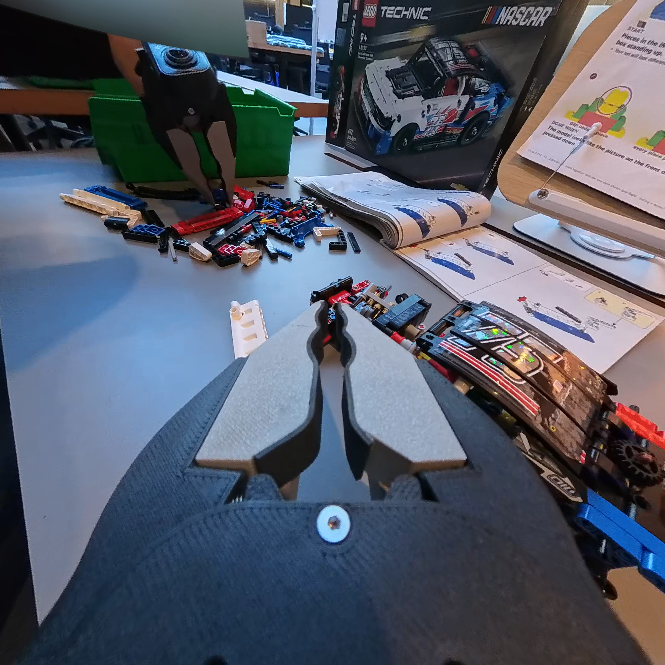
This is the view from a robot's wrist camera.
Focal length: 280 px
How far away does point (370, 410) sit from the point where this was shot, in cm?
I'd estimate 7.7 centimeters.

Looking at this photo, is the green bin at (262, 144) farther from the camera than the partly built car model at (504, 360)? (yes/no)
yes

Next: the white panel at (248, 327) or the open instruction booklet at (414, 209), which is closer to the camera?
The white panel is closer.

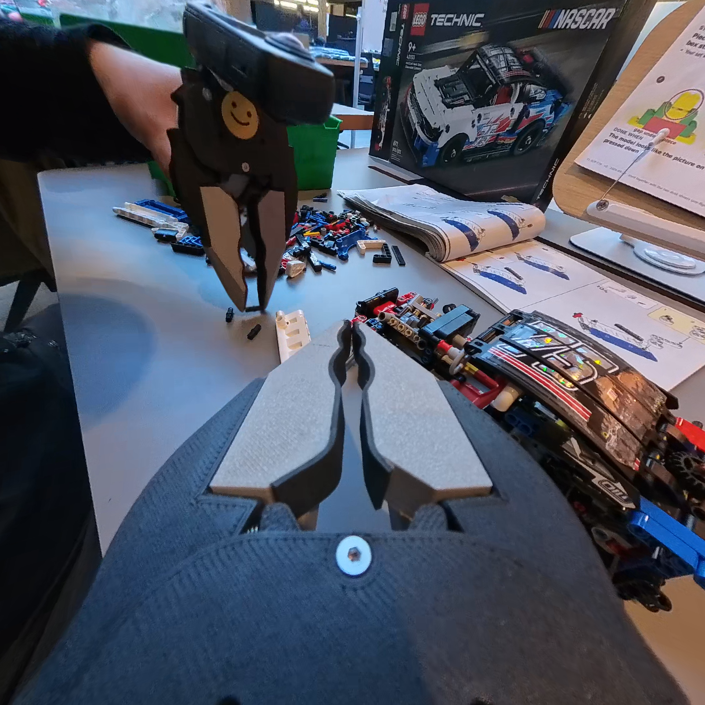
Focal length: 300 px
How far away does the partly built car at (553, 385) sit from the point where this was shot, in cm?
I'd estimate 15.1 centimeters.

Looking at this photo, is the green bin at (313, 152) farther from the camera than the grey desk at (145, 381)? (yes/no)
yes

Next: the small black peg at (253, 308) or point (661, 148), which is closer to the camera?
The small black peg at (253, 308) is closer.

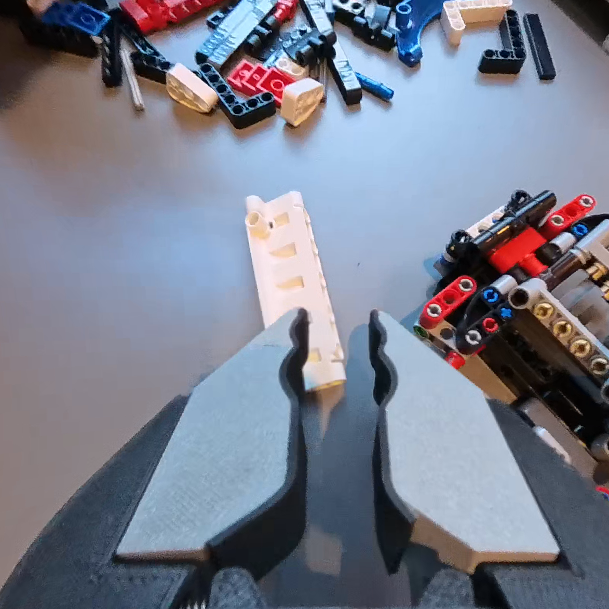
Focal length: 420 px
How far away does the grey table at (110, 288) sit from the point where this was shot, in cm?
I'd estimate 18.5 centimeters.

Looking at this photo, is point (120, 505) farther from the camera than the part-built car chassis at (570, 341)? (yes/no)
no

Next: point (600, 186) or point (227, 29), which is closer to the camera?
Point (600, 186) is closer.

